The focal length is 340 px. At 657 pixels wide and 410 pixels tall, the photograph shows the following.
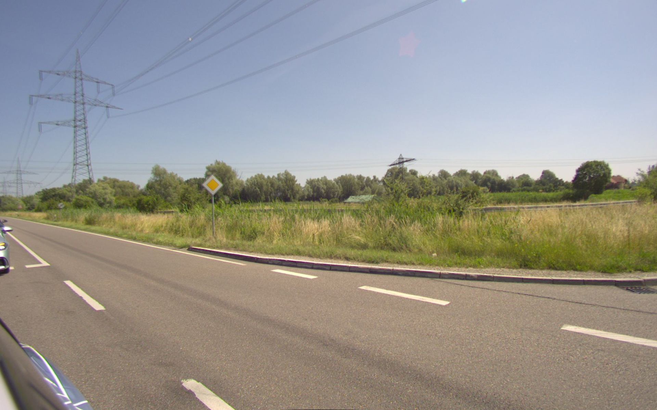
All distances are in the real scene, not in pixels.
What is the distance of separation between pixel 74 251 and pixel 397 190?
16579 millimetres

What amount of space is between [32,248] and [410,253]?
15225 mm

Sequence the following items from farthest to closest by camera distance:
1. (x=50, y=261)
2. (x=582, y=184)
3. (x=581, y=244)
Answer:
1. (x=582, y=184)
2. (x=50, y=261)
3. (x=581, y=244)

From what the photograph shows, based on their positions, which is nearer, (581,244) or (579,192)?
(581,244)

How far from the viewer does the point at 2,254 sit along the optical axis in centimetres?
807

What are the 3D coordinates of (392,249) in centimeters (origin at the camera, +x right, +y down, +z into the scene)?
(198, 127, 978)

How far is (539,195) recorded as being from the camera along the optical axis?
6890cm

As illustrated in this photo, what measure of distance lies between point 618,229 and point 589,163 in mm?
70472

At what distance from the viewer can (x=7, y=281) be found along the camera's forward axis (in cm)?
723

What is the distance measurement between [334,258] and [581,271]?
5408 mm

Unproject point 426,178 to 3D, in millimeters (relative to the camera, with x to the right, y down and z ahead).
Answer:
(6020, -1410, 19868)

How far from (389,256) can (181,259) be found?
626 centimetres

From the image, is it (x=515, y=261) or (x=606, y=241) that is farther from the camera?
(x=606, y=241)

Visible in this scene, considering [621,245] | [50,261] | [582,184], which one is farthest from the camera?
[582,184]

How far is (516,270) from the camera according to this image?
7289 millimetres

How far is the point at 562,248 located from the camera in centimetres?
766

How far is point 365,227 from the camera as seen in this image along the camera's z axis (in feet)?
36.7

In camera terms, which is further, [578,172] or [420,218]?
[578,172]

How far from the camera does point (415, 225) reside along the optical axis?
36.6 ft

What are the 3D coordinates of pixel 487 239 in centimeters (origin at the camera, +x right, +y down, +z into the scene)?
(426, 91, 887)

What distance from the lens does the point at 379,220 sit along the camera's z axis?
1269 centimetres

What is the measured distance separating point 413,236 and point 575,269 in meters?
3.70

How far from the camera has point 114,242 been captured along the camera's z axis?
53.2 ft
